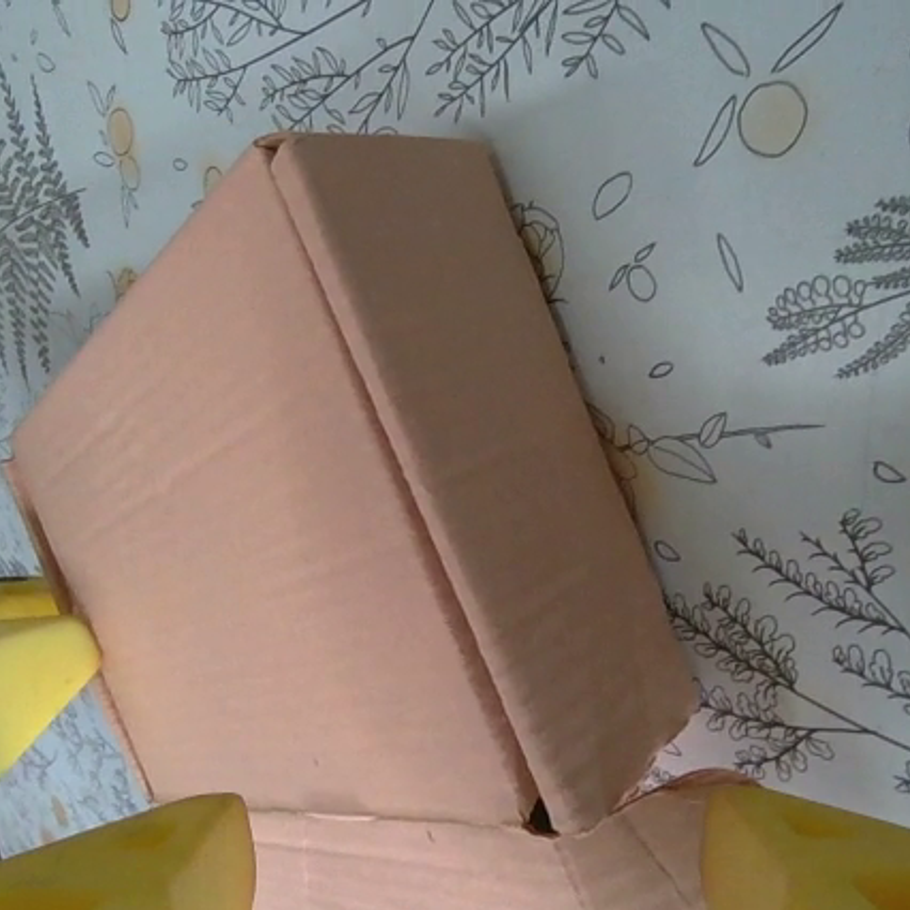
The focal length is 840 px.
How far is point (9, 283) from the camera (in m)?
0.289
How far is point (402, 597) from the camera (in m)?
0.118
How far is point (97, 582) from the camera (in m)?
0.197
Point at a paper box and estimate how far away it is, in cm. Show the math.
Location: (317, 485)
Edge pixels: (206, 201), (447, 820)
Size in the image = √((447 - 206)² + (820 - 201)²) = 664 px
Actual size ≈ 9.9 cm
Depth = focal length × actual size / size in the image = 840 × 9.9 / 664 = 12.5 cm
